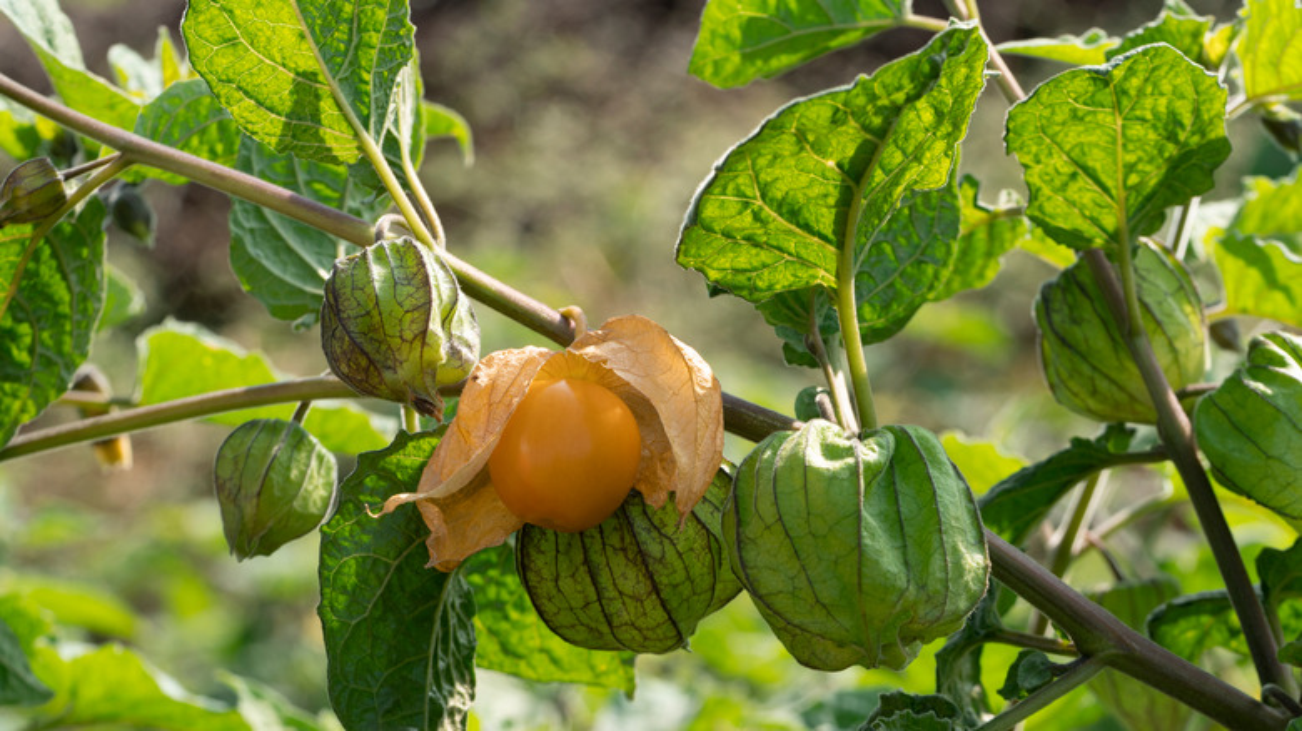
A gripper closing on the unripe green husk @ (x=857, y=543) needs an opening of about 0.03 m.
From where the picture was taken, the ripe orange berry is about 0.25 m away.
The distance between the lens and the green leaf @ (x=832, y=174) is 0.26 m.
The 3D distance between the ripe orange berry @ (x=566, y=454) and the unripe green husk @ (x=857, y=543) comes to 0.04 m.
